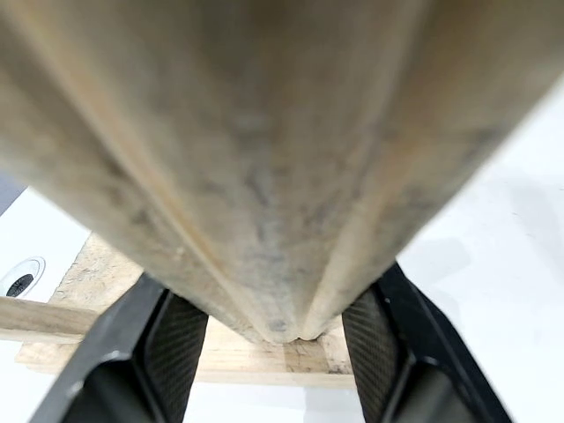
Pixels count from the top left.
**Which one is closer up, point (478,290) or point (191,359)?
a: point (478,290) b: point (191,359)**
b: point (191,359)

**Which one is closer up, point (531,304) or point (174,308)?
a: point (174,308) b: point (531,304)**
a: point (174,308)

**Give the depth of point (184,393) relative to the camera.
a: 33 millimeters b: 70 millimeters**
b: 70 millimeters

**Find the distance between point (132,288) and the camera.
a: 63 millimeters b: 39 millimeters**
a: 63 millimeters

